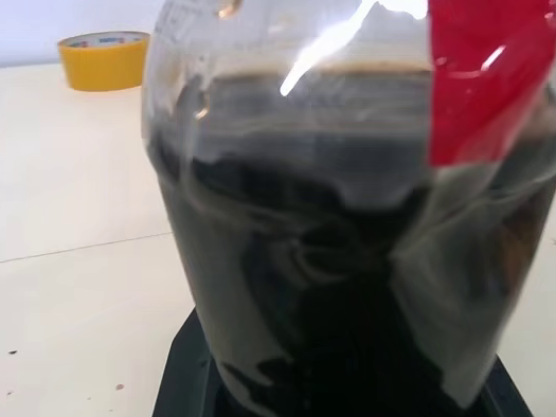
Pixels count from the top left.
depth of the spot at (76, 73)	380 mm
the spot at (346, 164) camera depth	127 mm
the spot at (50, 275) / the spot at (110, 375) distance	65 mm
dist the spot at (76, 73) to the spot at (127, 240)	258 mm
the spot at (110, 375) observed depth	133 mm
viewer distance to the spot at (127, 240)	196 mm
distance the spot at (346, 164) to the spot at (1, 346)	134 mm
